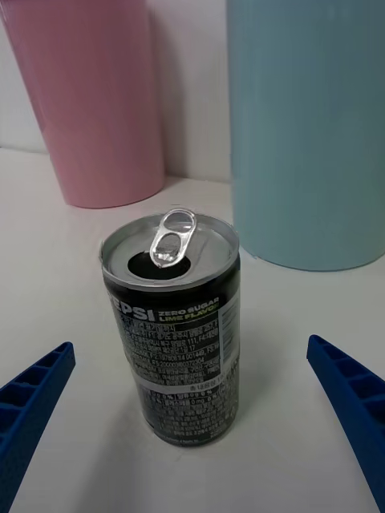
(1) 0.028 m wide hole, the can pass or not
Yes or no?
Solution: No.
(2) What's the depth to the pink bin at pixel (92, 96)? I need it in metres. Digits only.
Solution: 0.337
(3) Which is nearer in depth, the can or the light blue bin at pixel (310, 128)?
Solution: can
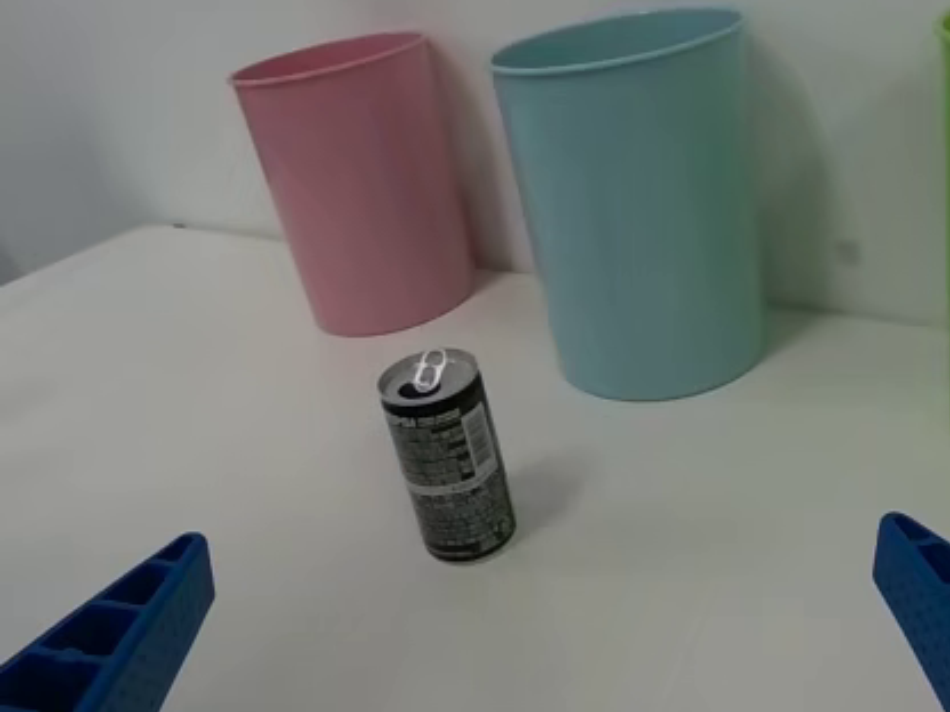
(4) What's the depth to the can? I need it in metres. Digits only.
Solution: 0.447
